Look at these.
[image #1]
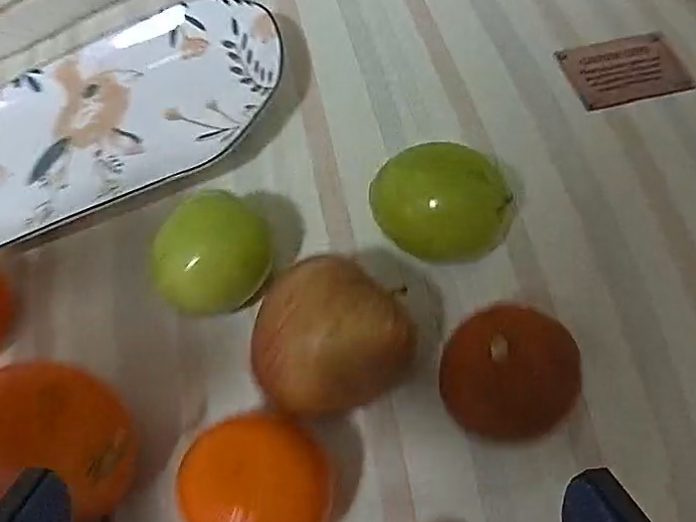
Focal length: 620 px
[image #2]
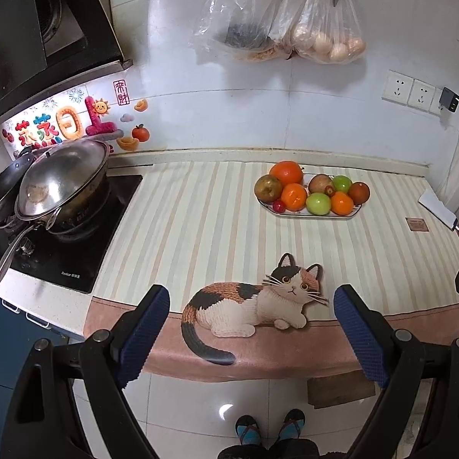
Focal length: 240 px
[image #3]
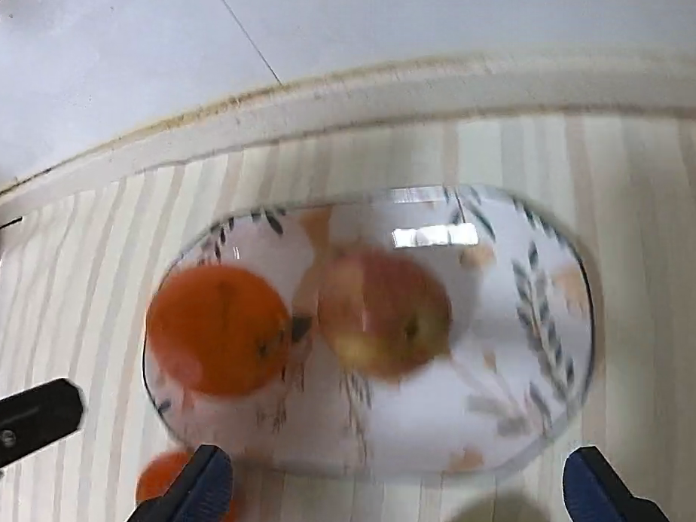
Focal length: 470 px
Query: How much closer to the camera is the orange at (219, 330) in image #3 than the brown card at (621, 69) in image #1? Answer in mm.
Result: 78
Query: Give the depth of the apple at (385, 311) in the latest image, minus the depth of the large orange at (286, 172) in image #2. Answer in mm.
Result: -347
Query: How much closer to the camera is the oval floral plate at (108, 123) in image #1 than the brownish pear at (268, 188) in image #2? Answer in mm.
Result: 147
